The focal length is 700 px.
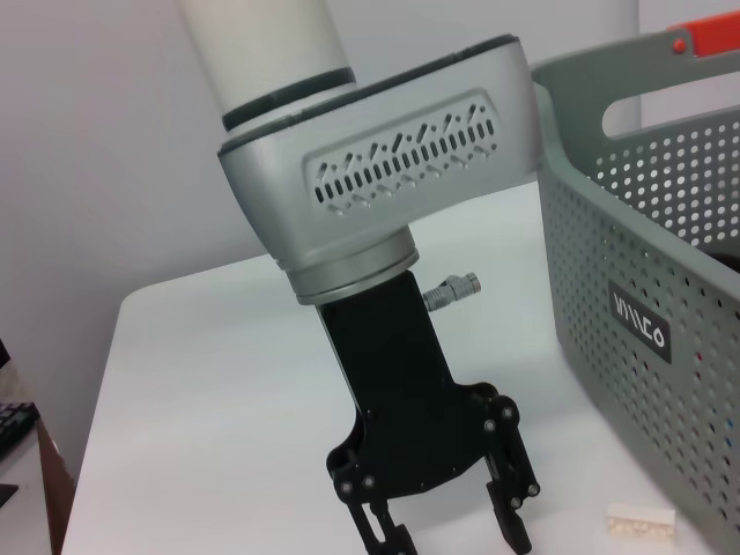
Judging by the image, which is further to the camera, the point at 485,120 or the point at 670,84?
the point at 670,84

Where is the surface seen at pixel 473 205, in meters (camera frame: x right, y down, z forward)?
(0.104, -0.082, 0.756)

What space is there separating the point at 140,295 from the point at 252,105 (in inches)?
19.80

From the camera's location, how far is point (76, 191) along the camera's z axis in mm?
717

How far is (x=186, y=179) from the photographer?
0.73 metres

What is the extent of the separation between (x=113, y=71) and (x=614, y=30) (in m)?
0.51

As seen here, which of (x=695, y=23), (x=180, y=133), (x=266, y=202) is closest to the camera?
(x=266, y=202)

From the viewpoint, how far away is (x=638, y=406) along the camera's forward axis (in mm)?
362

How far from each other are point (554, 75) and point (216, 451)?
1.087ft

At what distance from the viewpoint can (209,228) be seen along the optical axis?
0.76 meters

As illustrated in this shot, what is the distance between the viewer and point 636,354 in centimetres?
34.7

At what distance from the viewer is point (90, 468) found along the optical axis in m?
0.49

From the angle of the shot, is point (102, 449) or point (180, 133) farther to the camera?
point (180, 133)

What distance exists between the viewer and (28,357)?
785 millimetres

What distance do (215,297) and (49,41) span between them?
0.28 meters

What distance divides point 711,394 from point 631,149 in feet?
0.79

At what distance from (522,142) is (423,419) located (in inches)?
4.86

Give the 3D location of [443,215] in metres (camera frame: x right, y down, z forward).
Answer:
(0.071, -0.070, 0.747)

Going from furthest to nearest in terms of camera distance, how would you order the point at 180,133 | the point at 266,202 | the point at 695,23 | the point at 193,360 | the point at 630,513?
the point at 180,133 → the point at 193,360 → the point at 695,23 → the point at 630,513 → the point at 266,202

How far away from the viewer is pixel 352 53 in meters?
0.74

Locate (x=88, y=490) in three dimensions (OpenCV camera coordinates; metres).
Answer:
(-0.191, 0.139, 0.470)

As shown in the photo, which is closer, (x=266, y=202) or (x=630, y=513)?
(x=266, y=202)

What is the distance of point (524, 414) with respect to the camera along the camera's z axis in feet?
1.46
